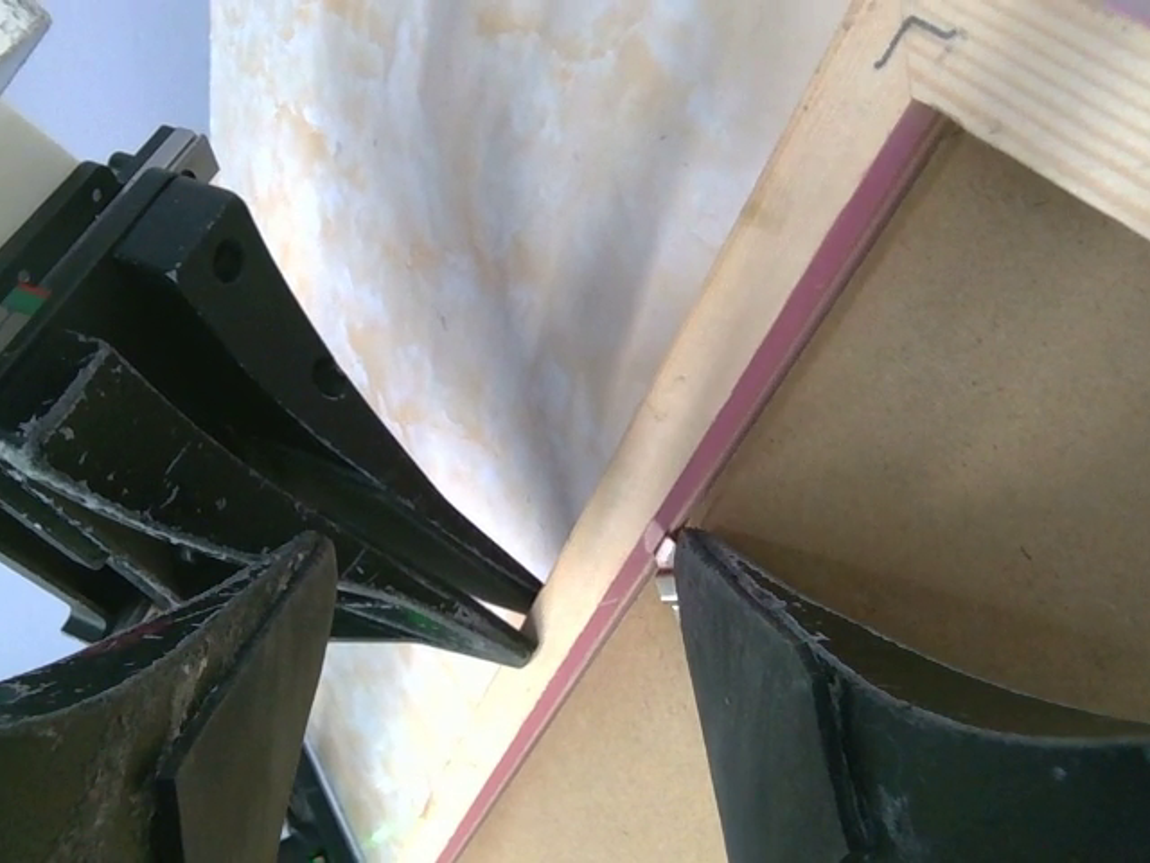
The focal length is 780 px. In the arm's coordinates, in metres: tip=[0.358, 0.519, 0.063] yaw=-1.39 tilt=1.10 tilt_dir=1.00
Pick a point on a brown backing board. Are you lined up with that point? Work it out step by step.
Brown backing board: pixel (1003, 480)
Spot straight below the gripper: (588, 524)
Gap right in the picture ≈ 0.074 m
Gap up in the picture ≈ 0.025 m
Picture right, in the arm's axes = (cos(yaw), sin(yaw)) = (cos(-1.39), sin(-1.39)) = (0.180, -0.984)
Picture up, in the arm's axes = (-sin(yaw), cos(yaw)) = (0.984, 0.180)
Move = gap right × picture right + gap up × picture up = 0.074 × (0.180, -0.984) + 0.025 × (0.984, 0.180) = (0.038, -0.068) m
Target = tip + move = (0.358, 0.519) + (0.038, -0.068) = (0.396, 0.451) m
Length of the move = √(0.038² + (-0.068)²) = 0.078 m
Lined up (within 0.02 m)? 0.078 ≥ 0.02, so no
